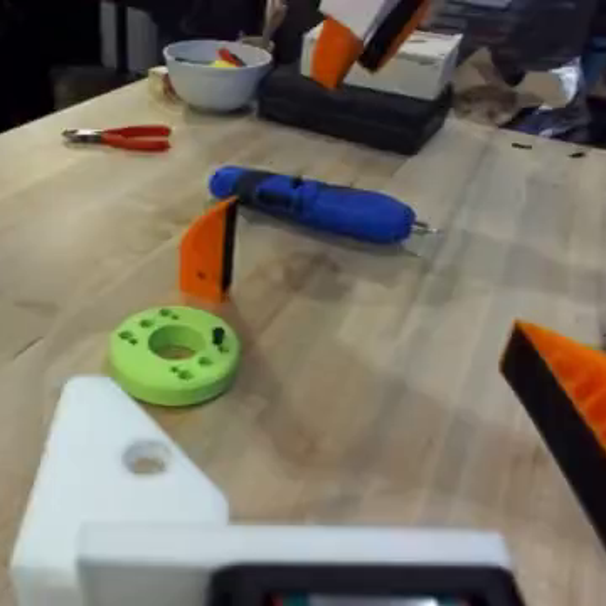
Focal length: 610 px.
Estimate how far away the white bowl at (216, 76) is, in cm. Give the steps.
Actual size ~ 13.2 cm
Edges: (169, 75), (265, 75)
Size in the image = 265 - 169 = 96 px
Depth = focal length * actual size / size in the image = 610 * 13.2 / 96 = 83.9 cm
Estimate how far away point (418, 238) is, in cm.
60.7
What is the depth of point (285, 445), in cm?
37.8
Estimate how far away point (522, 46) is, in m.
1.101
